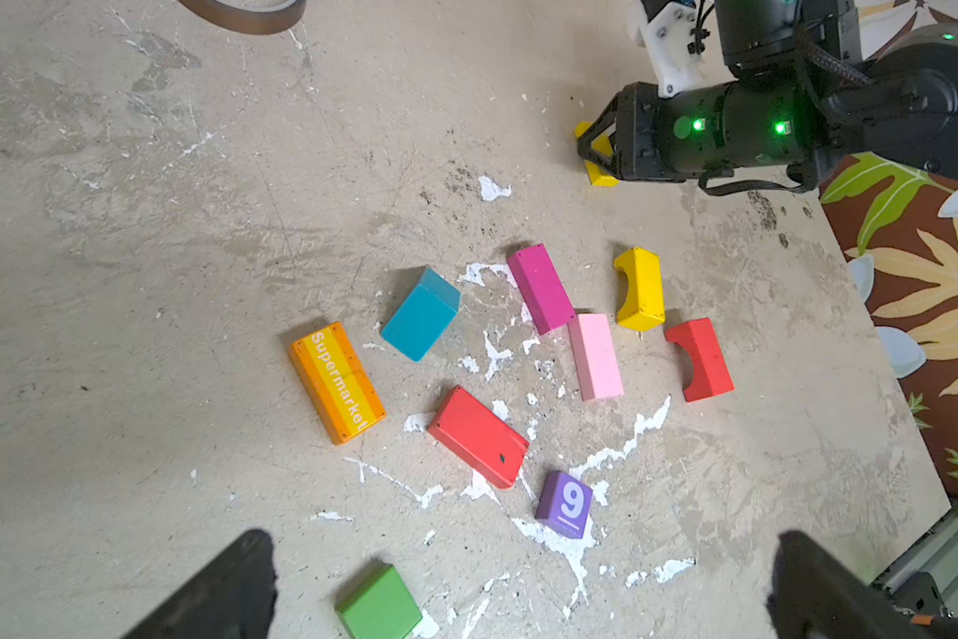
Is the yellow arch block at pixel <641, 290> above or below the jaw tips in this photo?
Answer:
In the photo, the yellow arch block at pixel <641, 290> is above the jaw tips.
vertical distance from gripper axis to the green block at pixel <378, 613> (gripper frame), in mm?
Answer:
It's 162 millimetres down.
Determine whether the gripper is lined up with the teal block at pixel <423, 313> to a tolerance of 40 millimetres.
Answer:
no
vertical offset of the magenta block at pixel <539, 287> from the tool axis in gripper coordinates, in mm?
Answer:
The up/down move of the end effector in its own frame that lines it up with the magenta block at pixel <539, 287> is 87 millimetres down.
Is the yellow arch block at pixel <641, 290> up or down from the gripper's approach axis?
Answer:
You'd move down.
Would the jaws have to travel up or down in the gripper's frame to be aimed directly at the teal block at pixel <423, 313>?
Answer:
In the end effector's frame, the vertical direction toward the teal block at pixel <423, 313> is down.
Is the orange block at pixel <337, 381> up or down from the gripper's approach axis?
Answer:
In gripper coordinates, pointing straight at the orange block at pixel <337, 381> requires the gripper to move down.
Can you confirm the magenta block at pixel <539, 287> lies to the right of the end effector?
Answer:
yes
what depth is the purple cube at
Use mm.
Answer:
Estimated at 322 millimetres.
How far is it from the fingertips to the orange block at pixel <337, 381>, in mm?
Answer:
207 millimetres from the fingertips.
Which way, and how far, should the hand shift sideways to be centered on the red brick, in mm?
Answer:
Around 24 millimetres to the left.
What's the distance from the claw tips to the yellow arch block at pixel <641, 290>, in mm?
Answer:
About 331 millimetres straight-line.
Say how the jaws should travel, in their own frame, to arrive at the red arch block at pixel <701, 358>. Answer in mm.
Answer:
Go 151 millimetres to the right, 156 millimetres down and 282 millimetres forward.
